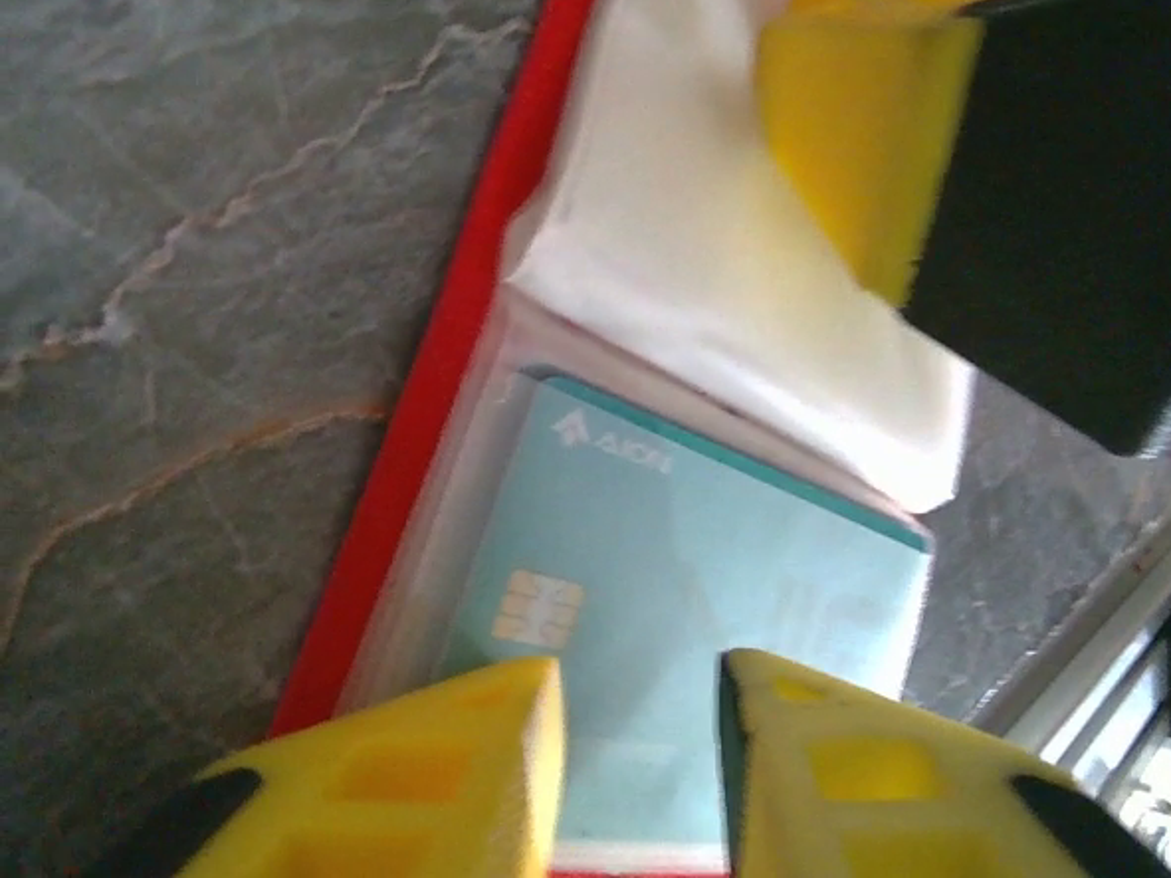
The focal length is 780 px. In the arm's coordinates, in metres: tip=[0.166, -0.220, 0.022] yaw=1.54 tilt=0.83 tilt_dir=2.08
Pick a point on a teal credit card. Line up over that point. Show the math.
Teal credit card: at (644, 549)
Where the gripper would land: (609, 681)
Gap right in the picture ≈ 0.006 m
Gap up in the picture ≈ 0.015 m
Picture right, in the arm's axes = (cos(yaw), sin(yaw)) = (cos(1.54), sin(1.54)) = (0.031, 1.000)
Picture up, in the arm's axes = (-sin(yaw), cos(yaw)) = (-1.000, 0.031)
Move = gap right · picture right + gap up · picture up = 0.006 · (0.031, 1.000) + 0.015 · (-1.000, 0.031) = (-0.015, 0.006) m
New position = tip + move = (0.166, -0.220) + (-0.015, 0.006) = (0.151, -0.214) m
Distance to move = √((-0.015)² + 0.006²) = 0.016 m
Already lined up (within 0.02 m)? 0.016 < 0.02, so yes
